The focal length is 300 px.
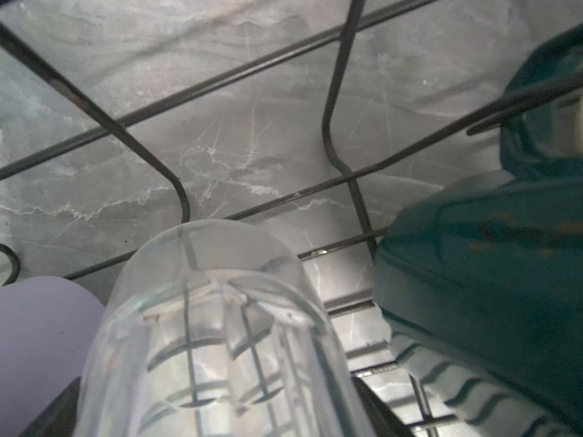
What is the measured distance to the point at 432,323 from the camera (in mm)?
96

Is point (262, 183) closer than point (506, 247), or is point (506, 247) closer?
point (506, 247)

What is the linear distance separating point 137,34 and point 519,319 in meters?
0.198

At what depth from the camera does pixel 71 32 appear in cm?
15.6

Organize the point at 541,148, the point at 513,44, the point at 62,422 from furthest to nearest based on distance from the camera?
the point at 513,44, the point at 541,148, the point at 62,422

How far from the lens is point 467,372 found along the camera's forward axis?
8.4cm

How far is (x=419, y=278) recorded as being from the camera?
105 mm

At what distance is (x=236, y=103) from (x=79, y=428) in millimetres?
147

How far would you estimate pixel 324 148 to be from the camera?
0.166 metres

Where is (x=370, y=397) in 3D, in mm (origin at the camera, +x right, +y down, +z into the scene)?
(19, 44, 86)

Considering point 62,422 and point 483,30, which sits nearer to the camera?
point 62,422

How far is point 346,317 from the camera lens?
16.4cm

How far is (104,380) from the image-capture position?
0.067 m

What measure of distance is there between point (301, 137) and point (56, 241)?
151 millimetres

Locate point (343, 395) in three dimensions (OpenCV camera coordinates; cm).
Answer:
(1.2, 4.1, 7.9)

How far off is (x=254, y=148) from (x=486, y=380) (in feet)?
0.412

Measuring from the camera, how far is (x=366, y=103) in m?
0.169

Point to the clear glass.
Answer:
[212,323]
